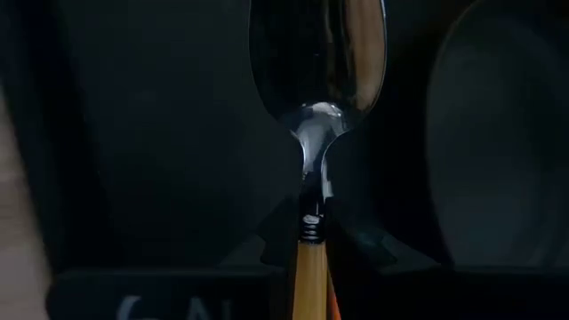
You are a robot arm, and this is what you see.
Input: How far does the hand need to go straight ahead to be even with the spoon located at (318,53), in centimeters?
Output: around 1.0cm
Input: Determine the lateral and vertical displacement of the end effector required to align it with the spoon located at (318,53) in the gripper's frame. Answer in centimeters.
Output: 0.1cm right and 5.7cm up
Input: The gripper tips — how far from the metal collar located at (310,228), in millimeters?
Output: around 12mm
